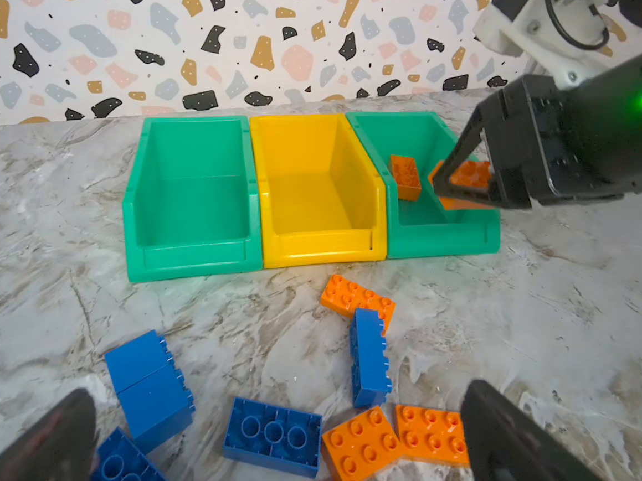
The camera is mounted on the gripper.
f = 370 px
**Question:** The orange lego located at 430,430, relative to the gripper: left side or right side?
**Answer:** right

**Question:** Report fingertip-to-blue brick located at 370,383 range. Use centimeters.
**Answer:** 19.9 cm

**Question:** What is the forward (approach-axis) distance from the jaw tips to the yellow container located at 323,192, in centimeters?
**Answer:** 35.7 cm

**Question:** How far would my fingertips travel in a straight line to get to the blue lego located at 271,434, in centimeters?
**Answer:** 18.8 cm

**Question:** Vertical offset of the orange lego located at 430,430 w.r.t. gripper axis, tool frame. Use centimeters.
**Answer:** down by 17.2 cm

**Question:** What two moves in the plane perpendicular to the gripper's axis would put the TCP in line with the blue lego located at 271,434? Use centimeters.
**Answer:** left by 0.5 cm and down by 16.3 cm

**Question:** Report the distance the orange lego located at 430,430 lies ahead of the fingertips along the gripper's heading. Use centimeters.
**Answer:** 10.2 cm

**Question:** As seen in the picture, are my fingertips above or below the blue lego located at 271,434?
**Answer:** above

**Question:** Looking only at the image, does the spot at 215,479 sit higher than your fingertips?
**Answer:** no

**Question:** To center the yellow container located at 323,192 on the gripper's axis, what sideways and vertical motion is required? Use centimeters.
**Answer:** right by 5.7 cm and down by 12.3 cm

